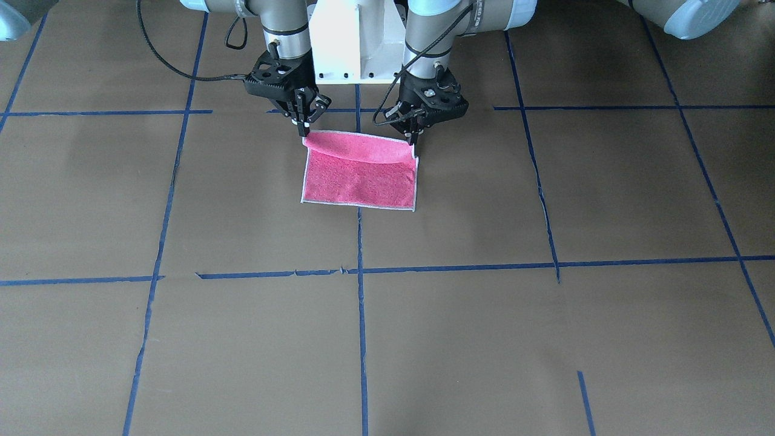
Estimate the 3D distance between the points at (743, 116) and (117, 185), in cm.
147.6
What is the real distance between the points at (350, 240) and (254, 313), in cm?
23.2
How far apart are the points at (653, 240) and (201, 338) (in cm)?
93.3
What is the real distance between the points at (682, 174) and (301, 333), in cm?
91.6
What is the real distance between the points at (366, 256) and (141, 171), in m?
0.53
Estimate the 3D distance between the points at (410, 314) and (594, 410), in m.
0.37
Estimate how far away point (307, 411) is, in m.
0.73
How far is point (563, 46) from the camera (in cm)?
111.3
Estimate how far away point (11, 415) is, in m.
0.70
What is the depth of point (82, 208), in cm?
86.2
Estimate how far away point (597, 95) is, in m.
1.05
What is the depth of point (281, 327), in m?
0.78
